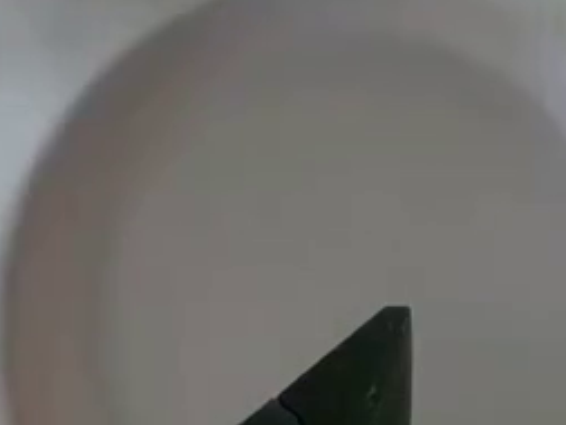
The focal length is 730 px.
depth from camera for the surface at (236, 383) I'd say 21.7 centimeters.
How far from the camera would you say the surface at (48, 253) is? 24.4 centimeters.
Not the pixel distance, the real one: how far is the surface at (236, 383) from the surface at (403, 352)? Close to 13.2 centimeters.
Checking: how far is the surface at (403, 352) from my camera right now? That's 9.2 centimeters.
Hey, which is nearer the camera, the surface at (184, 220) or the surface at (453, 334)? Going with the surface at (453, 334).
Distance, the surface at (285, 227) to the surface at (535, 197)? Around 7.5 centimeters.
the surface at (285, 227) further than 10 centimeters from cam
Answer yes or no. Yes
